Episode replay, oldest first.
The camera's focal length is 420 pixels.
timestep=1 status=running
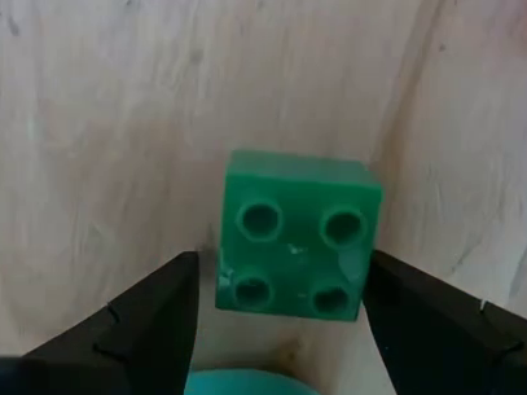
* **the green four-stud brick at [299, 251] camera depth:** 8.4 cm.
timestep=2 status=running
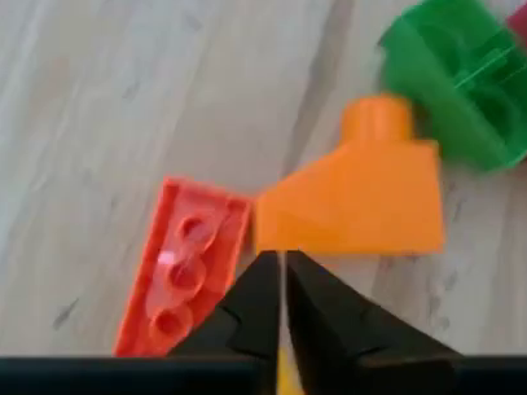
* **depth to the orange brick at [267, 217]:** 13.6 cm.
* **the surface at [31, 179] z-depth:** 15.5 cm.
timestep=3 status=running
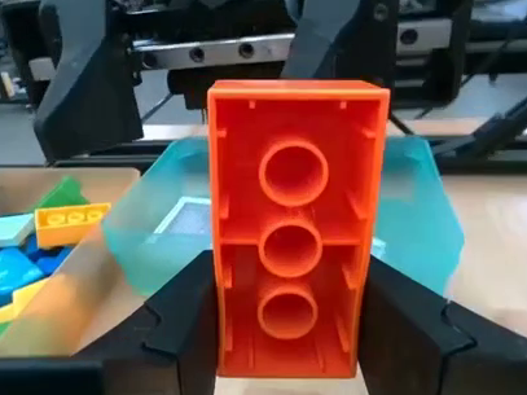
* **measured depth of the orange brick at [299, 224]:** 8.4 cm.
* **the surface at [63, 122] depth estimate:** 11.1 cm.
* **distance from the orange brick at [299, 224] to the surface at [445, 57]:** 11.4 cm.
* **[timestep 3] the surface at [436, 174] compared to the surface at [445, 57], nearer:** The surface at [445, 57].
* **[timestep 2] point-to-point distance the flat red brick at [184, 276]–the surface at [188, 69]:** 8.5 cm.
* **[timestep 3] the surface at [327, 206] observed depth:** 9.0 cm.
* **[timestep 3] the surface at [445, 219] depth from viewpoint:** 28.5 cm.
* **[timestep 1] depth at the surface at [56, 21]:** 8.7 cm.
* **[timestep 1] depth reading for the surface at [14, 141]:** 9.3 cm.
